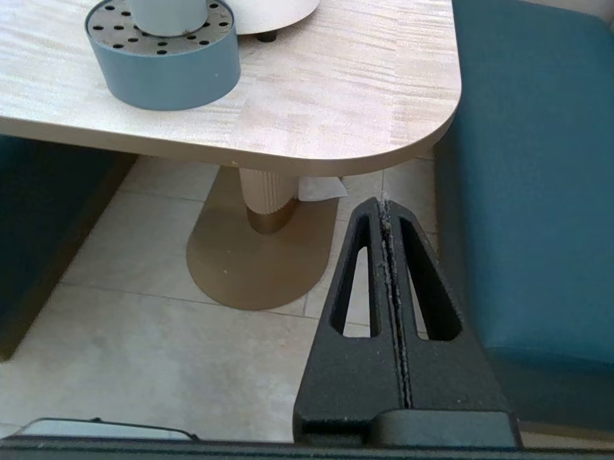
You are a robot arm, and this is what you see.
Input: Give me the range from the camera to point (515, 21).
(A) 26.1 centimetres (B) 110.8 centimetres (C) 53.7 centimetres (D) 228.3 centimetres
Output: (B) 110.8 centimetres
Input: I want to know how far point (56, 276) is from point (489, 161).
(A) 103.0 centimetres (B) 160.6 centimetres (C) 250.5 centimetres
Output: (A) 103.0 centimetres
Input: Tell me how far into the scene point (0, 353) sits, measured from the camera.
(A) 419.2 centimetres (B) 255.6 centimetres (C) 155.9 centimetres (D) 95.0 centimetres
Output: (D) 95.0 centimetres
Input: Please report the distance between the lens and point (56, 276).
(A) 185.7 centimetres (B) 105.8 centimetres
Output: (B) 105.8 centimetres
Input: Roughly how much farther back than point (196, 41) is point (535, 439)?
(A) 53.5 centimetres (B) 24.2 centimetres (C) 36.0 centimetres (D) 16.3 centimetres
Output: (A) 53.5 centimetres
